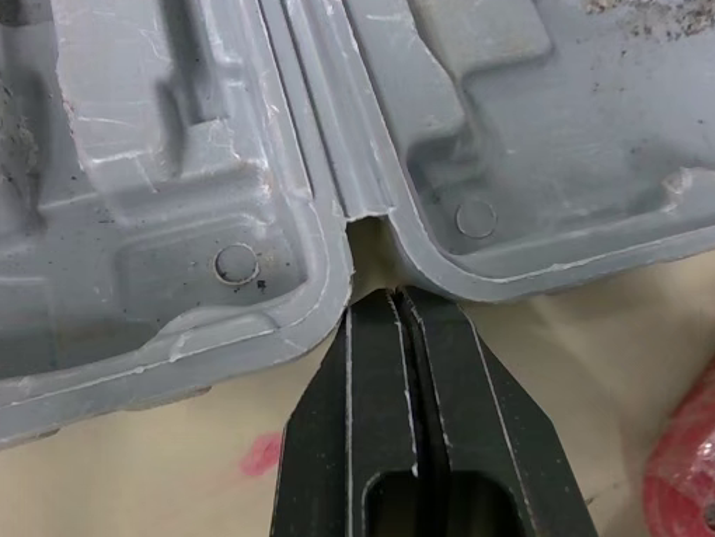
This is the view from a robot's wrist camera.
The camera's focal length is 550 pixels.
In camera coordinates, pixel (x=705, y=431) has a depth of 9.4 centimeters.
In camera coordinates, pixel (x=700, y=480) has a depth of 8.9 centimeters.
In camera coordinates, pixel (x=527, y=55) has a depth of 11.9 centimeters.
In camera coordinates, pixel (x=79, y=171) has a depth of 10.5 centimeters.
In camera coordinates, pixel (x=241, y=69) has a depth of 10.0 centimeters.
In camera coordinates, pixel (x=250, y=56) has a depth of 9.8 centimeters.
